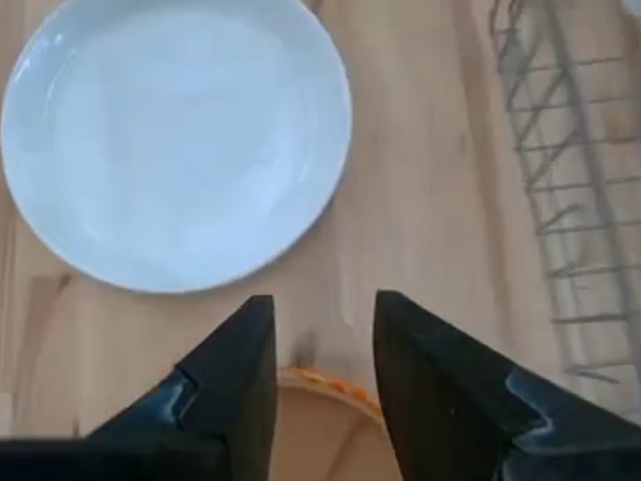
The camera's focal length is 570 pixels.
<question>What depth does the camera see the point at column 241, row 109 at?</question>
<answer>Roughly 0.376 metres.</answer>
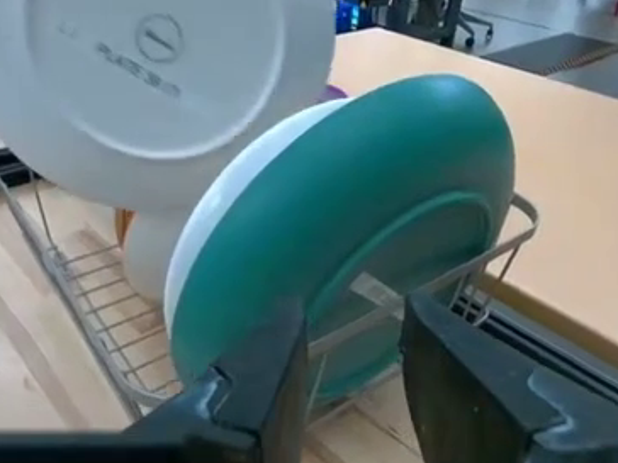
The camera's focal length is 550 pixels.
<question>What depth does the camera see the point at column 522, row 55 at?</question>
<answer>Roughly 3.696 metres.</answer>
